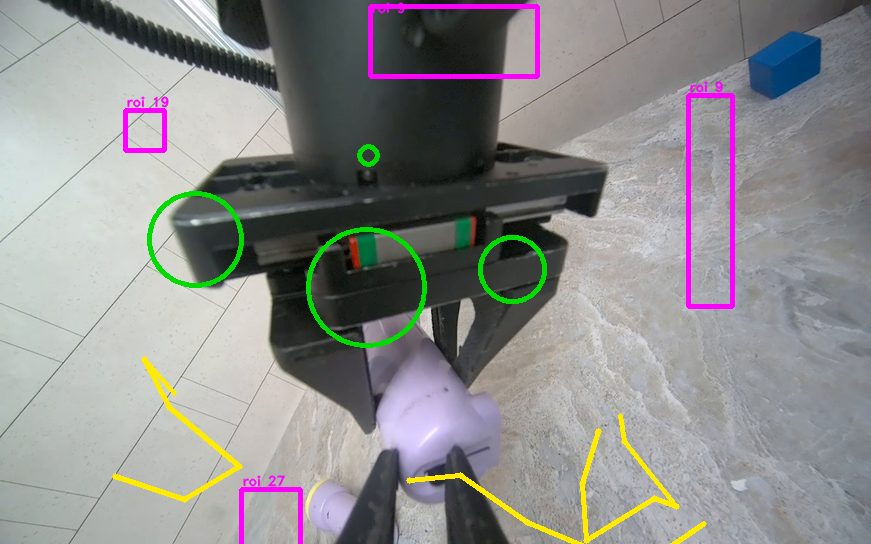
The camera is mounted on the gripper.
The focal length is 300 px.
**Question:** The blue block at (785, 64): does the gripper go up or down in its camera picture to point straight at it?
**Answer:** Up.

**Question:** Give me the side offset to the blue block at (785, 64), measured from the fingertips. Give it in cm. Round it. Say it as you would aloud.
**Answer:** Thirty centimetres right.

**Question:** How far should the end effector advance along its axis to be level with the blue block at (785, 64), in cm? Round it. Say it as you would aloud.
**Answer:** Twenty-four centimetres.

